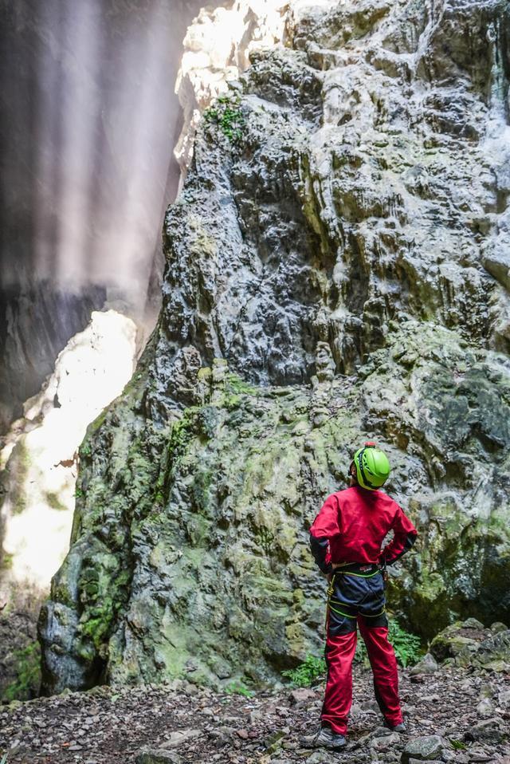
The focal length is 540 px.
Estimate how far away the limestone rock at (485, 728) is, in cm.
291.7
